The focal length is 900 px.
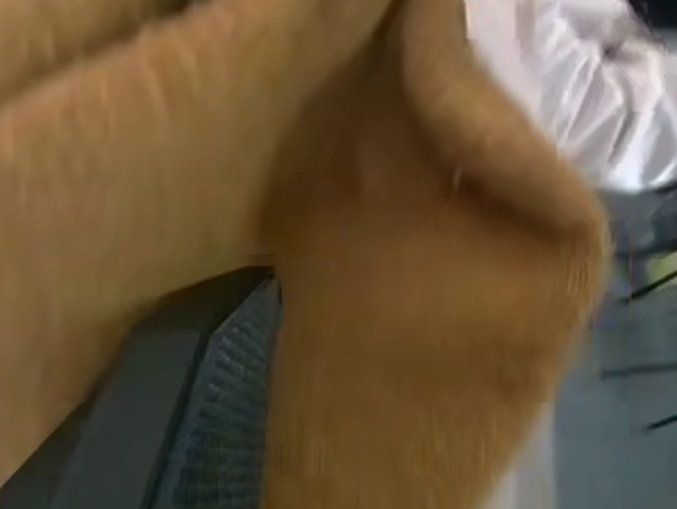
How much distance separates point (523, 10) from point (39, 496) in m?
0.365

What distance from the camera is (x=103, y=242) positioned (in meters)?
0.081

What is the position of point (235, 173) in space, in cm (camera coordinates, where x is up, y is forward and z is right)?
(0.8, 9.4, -1.0)

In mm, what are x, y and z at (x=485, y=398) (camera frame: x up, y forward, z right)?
(-17, 108, 18)

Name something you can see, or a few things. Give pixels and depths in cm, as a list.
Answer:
- sock [210,221]: 9.2 cm

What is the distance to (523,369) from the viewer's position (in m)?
0.109

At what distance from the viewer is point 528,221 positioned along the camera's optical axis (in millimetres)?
112

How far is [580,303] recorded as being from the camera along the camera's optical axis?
4.47 inches

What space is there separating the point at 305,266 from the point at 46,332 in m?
0.035

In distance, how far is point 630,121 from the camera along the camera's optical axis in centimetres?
82.2

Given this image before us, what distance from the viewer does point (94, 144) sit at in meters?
0.078

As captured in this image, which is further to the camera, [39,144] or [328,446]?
[328,446]

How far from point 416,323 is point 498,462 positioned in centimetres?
2.0

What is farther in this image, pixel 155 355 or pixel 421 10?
pixel 421 10

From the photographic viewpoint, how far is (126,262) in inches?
3.26

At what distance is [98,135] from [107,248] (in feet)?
0.033

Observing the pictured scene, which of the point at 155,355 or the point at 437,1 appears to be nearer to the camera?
the point at 155,355

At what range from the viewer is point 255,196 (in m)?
0.101
